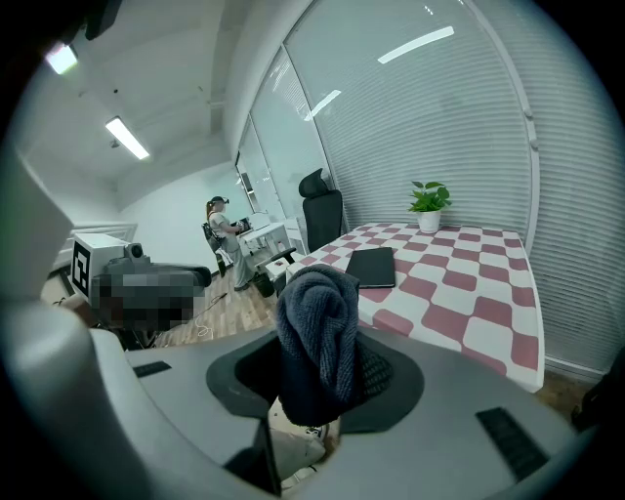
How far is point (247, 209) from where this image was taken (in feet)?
11.895

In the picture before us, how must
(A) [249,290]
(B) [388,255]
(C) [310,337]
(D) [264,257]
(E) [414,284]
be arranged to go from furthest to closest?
1. (D) [264,257]
2. (A) [249,290]
3. (B) [388,255]
4. (E) [414,284]
5. (C) [310,337]

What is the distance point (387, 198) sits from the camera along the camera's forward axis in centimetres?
77.1

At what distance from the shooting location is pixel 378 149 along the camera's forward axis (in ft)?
2.188

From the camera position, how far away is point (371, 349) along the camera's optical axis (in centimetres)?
6.6

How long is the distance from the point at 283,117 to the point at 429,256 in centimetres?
156.9

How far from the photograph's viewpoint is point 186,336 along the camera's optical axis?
1.488m

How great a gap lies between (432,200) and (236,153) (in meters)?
3.602

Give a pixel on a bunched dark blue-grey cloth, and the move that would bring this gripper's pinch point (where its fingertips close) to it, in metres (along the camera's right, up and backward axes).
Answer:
[317,321], offset (0.010, 0.014, 0.030)

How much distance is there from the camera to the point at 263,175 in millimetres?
2023

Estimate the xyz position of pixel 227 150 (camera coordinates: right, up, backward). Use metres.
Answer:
(-2.239, 2.577, -3.086)

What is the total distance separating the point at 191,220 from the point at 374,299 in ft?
13.648

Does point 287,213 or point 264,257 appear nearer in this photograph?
point 287,213

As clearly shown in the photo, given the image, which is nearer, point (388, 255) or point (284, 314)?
point (284, 314)

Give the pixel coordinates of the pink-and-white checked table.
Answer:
(459, 292)

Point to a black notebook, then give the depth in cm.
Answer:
(371, 266), 44.5 cm

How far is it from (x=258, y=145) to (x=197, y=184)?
2.413 metres

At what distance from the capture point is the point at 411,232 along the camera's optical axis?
585 mm

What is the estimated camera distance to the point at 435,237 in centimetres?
47.8

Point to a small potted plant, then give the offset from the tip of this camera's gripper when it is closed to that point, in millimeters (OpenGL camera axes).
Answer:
(428, 200), offset (468, 251, -381)

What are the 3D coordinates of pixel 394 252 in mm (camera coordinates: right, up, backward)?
(291, -9, -492)
